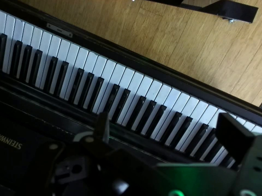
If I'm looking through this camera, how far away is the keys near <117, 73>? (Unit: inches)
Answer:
19 inches
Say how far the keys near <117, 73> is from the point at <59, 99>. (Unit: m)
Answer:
0.17 meters
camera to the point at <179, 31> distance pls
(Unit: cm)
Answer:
118 centimeters
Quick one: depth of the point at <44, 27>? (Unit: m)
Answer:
0.47 meters
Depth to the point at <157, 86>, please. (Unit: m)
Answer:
0.48 meters
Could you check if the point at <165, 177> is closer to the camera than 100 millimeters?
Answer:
Yes
